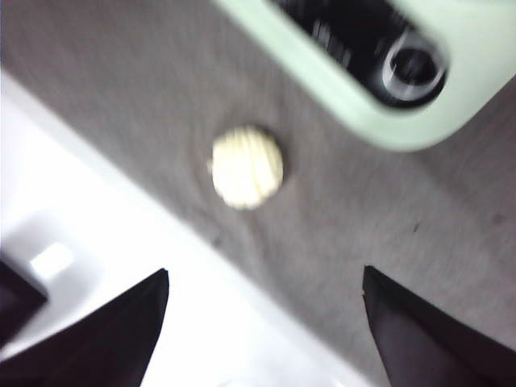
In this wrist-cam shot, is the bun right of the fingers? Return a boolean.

false

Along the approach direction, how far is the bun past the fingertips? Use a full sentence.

The approach depth from the fingertips to the bun is about 14.2 cm.

